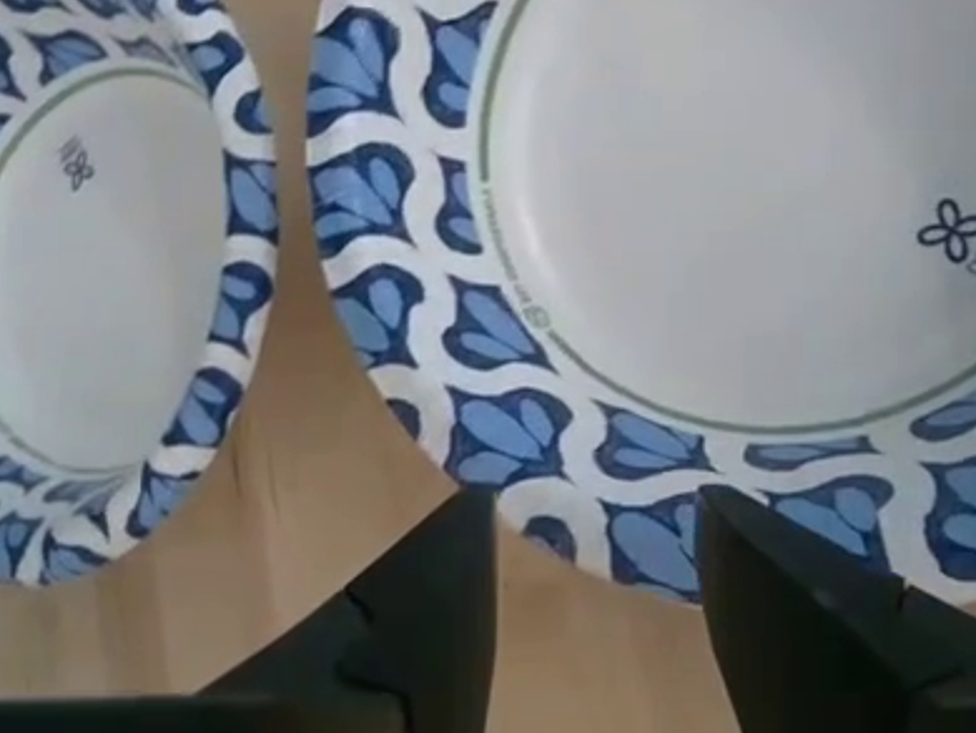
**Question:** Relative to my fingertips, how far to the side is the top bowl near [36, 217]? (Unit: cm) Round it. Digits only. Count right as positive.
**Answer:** -18

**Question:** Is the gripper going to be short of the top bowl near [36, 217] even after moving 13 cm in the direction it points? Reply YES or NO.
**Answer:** YES.

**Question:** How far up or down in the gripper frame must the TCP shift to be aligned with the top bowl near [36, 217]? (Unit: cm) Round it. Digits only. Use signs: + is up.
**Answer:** +1

